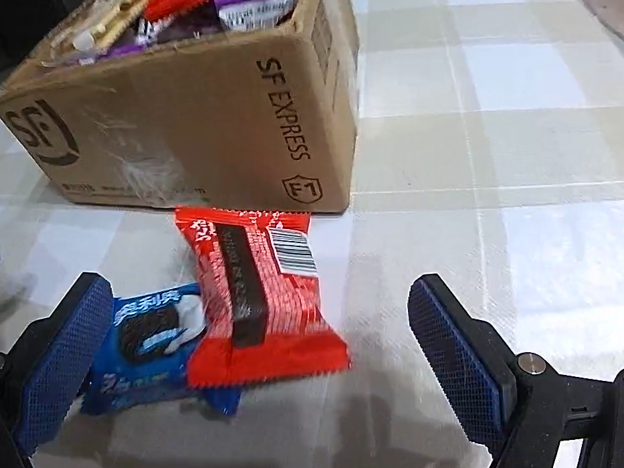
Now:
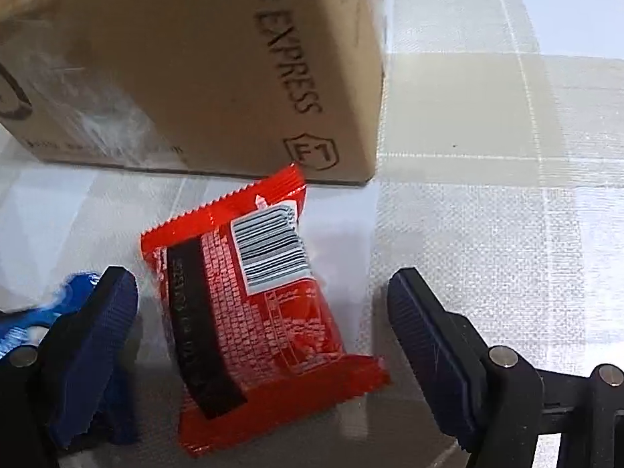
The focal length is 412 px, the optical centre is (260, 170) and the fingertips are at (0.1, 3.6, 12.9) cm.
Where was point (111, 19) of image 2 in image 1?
[165, 91]
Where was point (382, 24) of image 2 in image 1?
[355, 94]
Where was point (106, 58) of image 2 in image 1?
[156, 119]
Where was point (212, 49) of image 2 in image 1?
[236, 115]
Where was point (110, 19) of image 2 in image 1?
[164, 91]
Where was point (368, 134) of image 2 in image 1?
[344, 175]
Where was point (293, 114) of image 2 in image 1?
[290, 160]
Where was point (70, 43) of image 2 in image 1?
[127, 106]
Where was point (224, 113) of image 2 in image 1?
[240, 161]
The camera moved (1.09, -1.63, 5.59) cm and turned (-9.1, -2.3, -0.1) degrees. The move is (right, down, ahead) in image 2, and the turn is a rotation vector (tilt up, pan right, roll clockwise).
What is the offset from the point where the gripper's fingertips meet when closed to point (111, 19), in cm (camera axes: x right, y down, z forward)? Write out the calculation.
In image 1: (165, 91)
Lens distortion: too large to triangulate
Depth: about 11.6 cm
Right of the camera: about -4.7 cm
Down from the camera: about -4.7 cm
Offset = (right, down, depth) - fingertips = (-4.7, -4.7, 11.6) - (0.1, 3.6, 12.9) = (-4.8, -8.3, -1.3) cm
Between the fingers? no
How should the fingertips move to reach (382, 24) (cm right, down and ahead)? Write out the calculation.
In image 1: (355, 94)
Lens distortion: too large to triangulate
Depth: about 18.7 cm
Right of the camera: about 6.0 cm
Down from the camera: about -7.2 cm
Offset = (right, down, depth) - fingertips = (6.0, -7.2, 18.7) - (0.1, 3.6, 12.9) = (5.9, -10.8, 5.8) cm
Between the fingers? no
